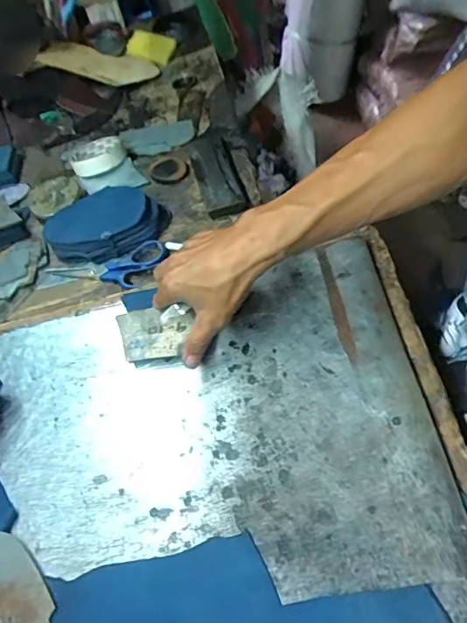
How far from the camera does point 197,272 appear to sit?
437mm

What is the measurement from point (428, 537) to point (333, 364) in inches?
6.39

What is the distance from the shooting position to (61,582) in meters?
0.421

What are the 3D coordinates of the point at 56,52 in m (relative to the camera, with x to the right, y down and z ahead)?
(-0.314, -0.459, 0.881)

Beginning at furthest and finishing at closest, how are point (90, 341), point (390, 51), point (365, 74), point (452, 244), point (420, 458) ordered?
1. point (365, 74)
2. point (390, 51)
3. point (452, 244)
4. point (90, 341)
5. point (420, 458)

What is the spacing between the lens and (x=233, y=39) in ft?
3.268

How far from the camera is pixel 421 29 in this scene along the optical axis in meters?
1.644

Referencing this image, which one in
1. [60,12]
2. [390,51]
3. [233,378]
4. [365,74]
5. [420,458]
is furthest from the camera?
[365,74]

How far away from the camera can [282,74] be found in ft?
3.437

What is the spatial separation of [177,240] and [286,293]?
0.189 metres

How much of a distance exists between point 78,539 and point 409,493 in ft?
0.944

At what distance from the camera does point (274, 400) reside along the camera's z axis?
46.8 centimetres

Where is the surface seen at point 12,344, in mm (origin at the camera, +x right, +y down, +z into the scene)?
(-254, 38, 571)

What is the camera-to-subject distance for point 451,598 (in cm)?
36.0

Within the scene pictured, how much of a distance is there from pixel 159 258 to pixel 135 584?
36.1cm

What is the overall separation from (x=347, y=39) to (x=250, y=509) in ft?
6.839

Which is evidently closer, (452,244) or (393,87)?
(452,244)

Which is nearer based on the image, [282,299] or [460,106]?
[460,106]

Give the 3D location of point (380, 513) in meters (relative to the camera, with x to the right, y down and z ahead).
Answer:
(0.119, 0.162, 0.399)

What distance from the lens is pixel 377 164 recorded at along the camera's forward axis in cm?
38.5

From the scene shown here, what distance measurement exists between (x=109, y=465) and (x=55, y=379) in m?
0.123

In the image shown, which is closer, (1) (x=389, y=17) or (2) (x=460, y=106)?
(2) (x=460, y=106)

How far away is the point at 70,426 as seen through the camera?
1.647 feet
